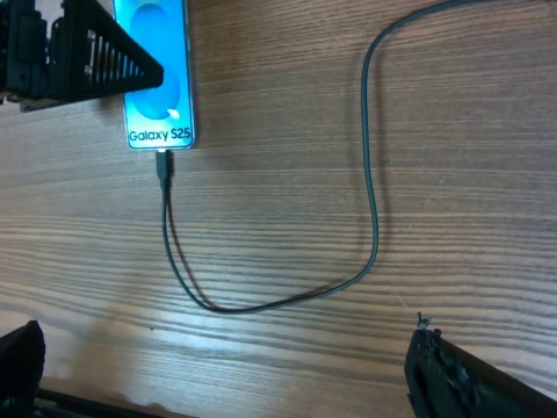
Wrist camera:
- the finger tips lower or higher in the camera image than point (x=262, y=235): lower
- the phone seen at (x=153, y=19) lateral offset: 2.5 inches left
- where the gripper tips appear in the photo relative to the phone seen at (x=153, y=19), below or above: below
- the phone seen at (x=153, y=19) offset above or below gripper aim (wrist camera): 3.3 inches up
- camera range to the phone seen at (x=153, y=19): 12.4 inches
